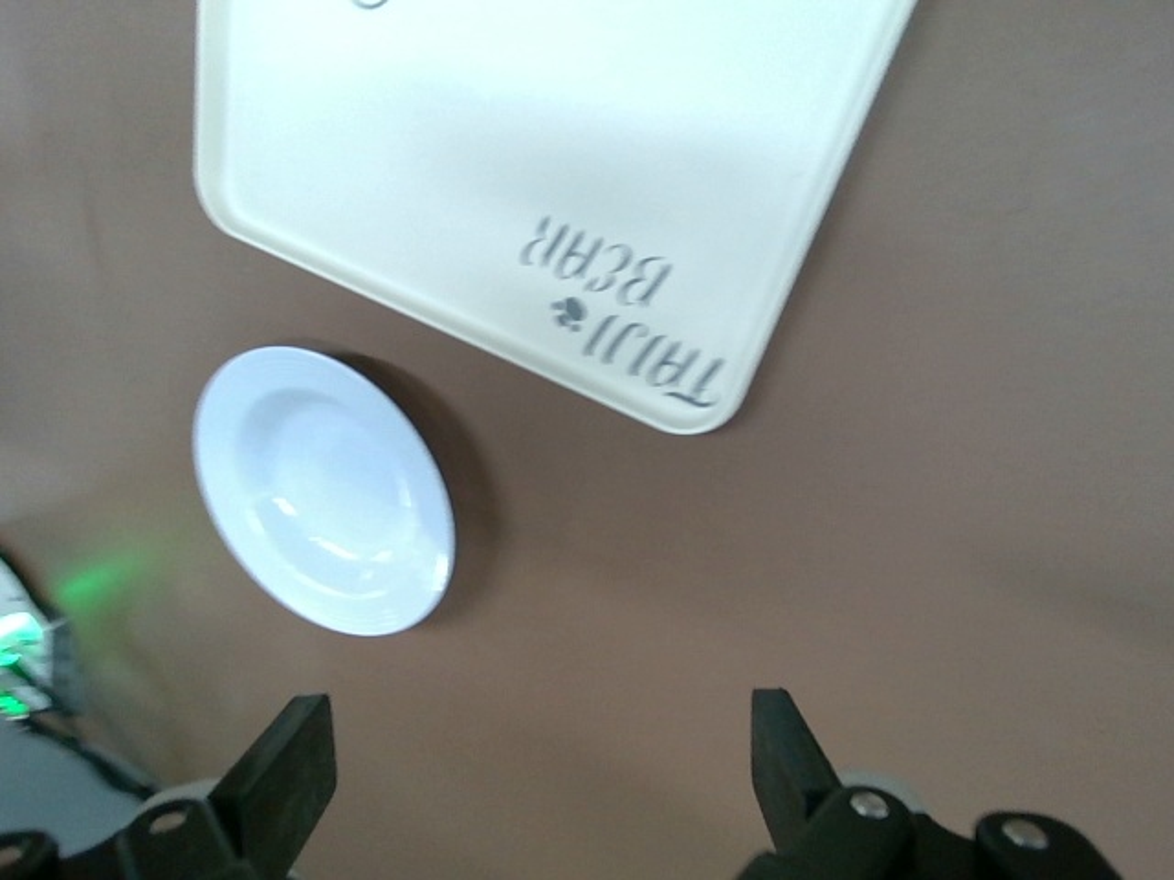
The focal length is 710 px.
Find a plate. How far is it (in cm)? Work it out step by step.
Location: (323, 494)
Opposite edges: (211, 379), (436, 603)
Size in the image = √((436 - 211)² + (603 - 379)²) = 317 px
True size ≈ 21.9 cm
Depth = focal length · true size / size in the image = 710 · 21.9 / 317 = 49.1 cm
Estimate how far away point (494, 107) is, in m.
0.381
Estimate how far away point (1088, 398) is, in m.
0.325
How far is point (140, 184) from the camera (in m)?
0.500
